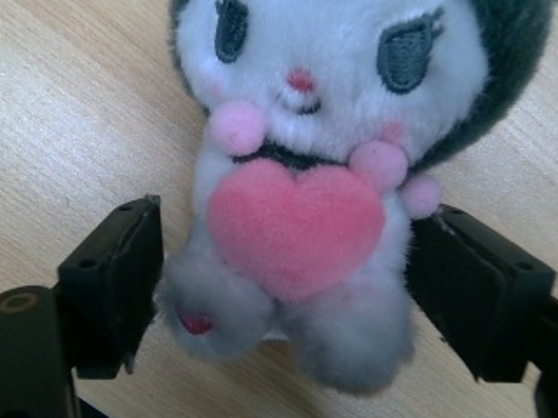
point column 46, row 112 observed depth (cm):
10.6
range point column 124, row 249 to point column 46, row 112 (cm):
6.4
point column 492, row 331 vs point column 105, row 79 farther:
point column 105, row 79
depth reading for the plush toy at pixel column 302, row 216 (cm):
6.5
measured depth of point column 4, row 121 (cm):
10.5
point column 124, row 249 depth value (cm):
7.0
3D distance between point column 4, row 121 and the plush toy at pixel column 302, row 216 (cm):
9.8
